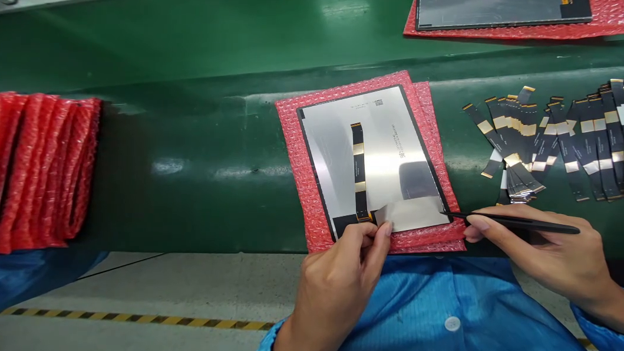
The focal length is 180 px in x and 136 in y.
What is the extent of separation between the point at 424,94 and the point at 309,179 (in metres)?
0.214

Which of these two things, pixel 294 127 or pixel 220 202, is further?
pixel 220 202

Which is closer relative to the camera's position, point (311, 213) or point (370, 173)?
point (370, 173)

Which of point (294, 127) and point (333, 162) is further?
point (294, 127)

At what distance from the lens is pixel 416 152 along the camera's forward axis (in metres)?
0.195

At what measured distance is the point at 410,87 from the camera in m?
0.198

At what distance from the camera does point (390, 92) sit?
0.687ft

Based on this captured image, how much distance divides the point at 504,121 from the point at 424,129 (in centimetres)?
10.1

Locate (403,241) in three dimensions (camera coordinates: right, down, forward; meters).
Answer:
(0.102, 0.106, 0.207)

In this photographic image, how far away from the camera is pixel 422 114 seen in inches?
7.63

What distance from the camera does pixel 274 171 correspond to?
1.004ft

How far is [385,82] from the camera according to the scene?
0.213 metres

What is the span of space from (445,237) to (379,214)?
0.086 metres

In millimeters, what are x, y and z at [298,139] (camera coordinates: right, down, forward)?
(-17, -64, 274)

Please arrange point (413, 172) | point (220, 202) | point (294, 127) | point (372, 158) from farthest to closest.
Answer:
1. point (220, 202)
2. point (294, 127)
3. point (372, 158)
4. point (413, 172)

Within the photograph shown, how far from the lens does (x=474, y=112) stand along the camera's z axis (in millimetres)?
169

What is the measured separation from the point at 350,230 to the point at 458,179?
0.147m

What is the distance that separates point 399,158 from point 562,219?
0.550ft

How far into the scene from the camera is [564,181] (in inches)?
4.87

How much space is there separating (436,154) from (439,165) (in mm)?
18

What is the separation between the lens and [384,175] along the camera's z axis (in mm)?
214

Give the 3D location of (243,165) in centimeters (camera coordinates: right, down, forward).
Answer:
(-9.1, -2.1, 32.8)

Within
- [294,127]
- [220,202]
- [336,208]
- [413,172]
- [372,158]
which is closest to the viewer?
[413,172]
